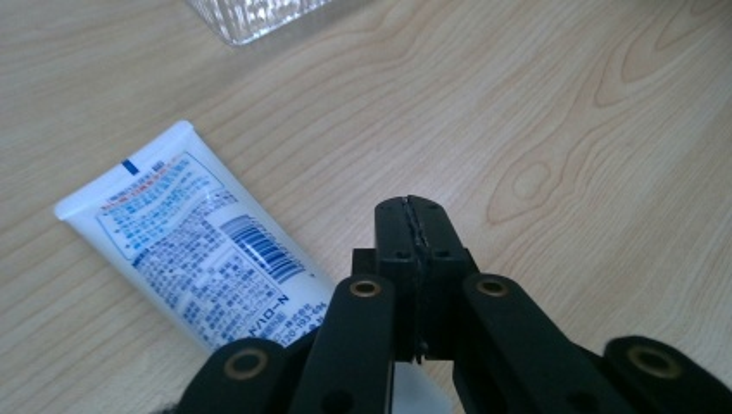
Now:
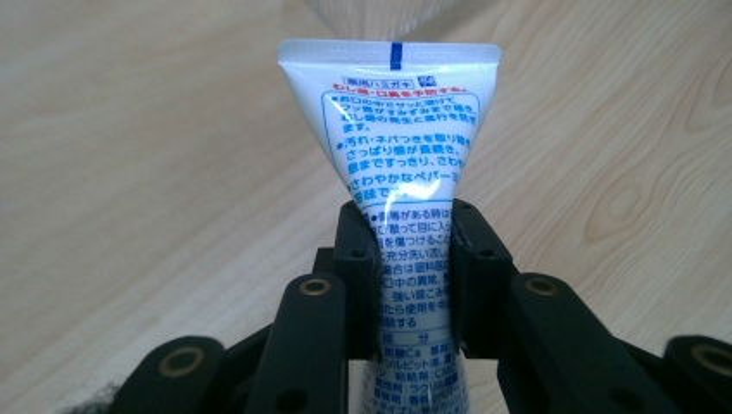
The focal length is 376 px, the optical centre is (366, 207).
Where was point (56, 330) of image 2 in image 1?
out of view
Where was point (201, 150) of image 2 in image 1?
[36, 142]
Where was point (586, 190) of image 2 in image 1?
[486, 168]
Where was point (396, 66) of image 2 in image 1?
moved
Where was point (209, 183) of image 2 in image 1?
[38, 176]
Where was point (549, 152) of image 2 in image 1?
[443, 130]
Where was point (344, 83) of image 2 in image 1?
moved
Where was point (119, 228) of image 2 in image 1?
out of view
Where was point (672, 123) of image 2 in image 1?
[580, 98]
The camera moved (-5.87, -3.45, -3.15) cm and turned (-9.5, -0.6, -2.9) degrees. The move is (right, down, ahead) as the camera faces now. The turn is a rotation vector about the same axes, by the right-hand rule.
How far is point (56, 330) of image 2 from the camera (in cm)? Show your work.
Same point in image 1: out of view, so can't triangulate
Depth ≈ 16.3 cm
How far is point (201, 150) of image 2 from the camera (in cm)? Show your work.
Same point in image 1: (36, 142)
Lens distortion: small
With the camera's turn undone = (36, 142) rotated by (9.5, 0.6, 2.9) degrees = (33, 59)
Shift in x = 33 - 201 = -168 px
Pixels from centre = 33 - 366 = -333 px
Depth = (focal length * move right - pixels from centre * move ahead) / shift = (376 * (-5.87) - (-333) * (-3.15)) / (-168) = (-2207.12 - 1048.95) / (-168) = -3256.07 / (-168) = 19.4 cm
